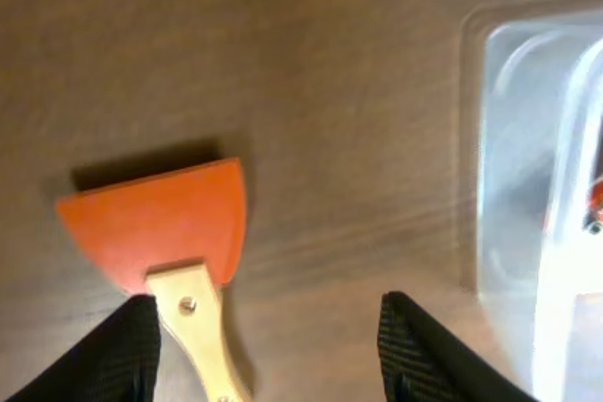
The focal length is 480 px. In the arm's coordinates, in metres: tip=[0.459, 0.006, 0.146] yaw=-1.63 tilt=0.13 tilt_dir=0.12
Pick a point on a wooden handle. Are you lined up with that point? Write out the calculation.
Wooden handle: pixel (181, 288)
Where the gripper would land: (278, 115)
Offset right in the image ≈ -0.052 m
Offset up in the image ≈ -0.094 m
Image right, in the arm's axes = (cos(yaw), sin(yaw)) = (cos(-1.63), sin(-1.63)) = (-0.059, -0.998)
Image up, in the arm's axes = (-sin(yaw), cos(yaw)) = (0.998, -0.059)
Move = offset right × image right + offset up × image up = -0.052 × (-0.059, -0.998) + (-0.094) × (0.998, -0.059) = (-0.091, 0.057) m
New position = tip + move = (0.459, 0.006) + (-0.091, 0.057) = (0.368, 0.063) m
Length of the move = √((-0.091)² + 0.057²) = 0.107 m
Lined up (within 0.02 m)? 0.107 ≥ 0.02, so no
